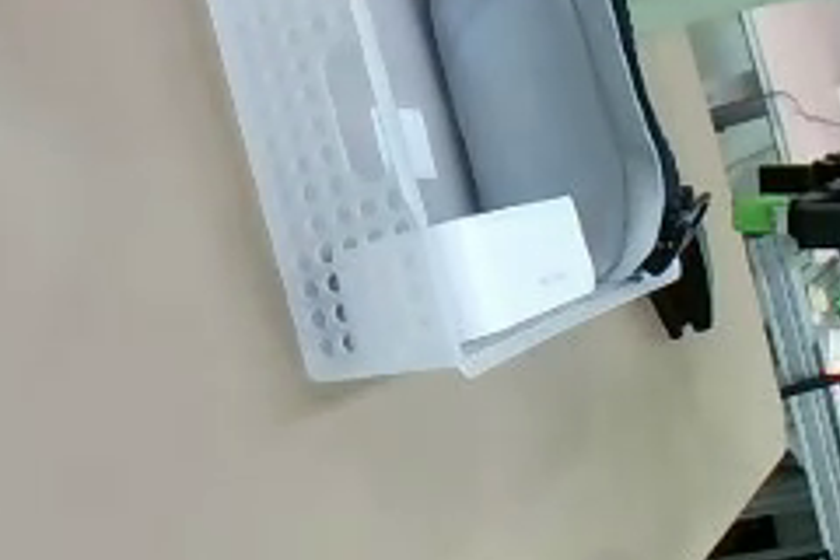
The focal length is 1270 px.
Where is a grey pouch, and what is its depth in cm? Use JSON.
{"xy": [530, 12], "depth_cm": 62.6}
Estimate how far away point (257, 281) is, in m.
0.489
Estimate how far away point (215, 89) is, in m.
0.485
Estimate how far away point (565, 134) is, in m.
0.629
